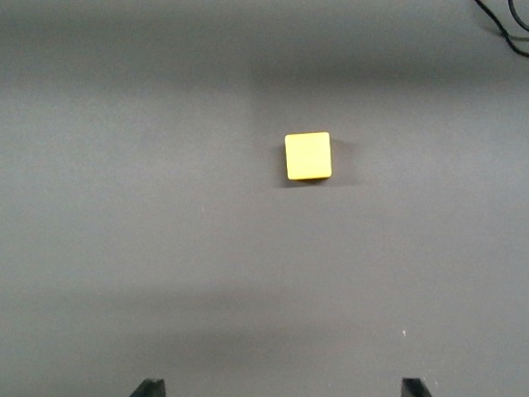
the small yellow block span across: 4.8 cm
